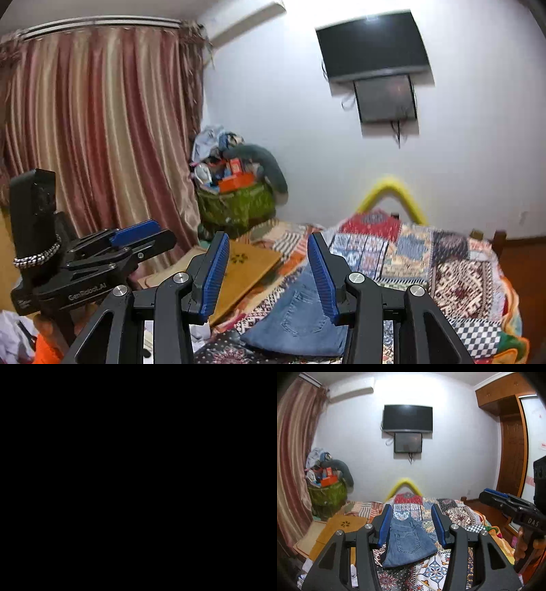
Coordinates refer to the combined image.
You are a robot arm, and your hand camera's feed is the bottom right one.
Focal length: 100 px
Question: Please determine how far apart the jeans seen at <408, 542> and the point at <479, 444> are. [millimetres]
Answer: Looks like 1992 millimetres.

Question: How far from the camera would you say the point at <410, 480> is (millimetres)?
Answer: It's roughly 1601 millimetres from the lens.

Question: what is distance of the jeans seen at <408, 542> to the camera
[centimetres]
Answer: 43.1 centimetres, roughly.

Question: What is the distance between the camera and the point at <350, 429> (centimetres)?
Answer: Roughly 124.2 centimetres from the viewpoint.

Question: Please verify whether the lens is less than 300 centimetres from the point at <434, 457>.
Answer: yes

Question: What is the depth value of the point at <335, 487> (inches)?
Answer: Looks like 43.6 inches.

